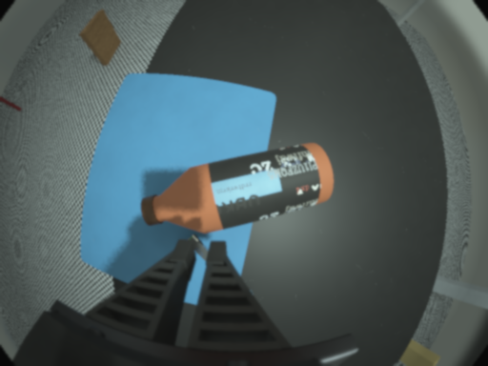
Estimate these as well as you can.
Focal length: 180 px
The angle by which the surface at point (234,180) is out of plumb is 76 deg.
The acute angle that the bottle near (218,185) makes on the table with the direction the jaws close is 13 deg.
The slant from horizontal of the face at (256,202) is 24 deg.
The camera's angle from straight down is 8 deg.
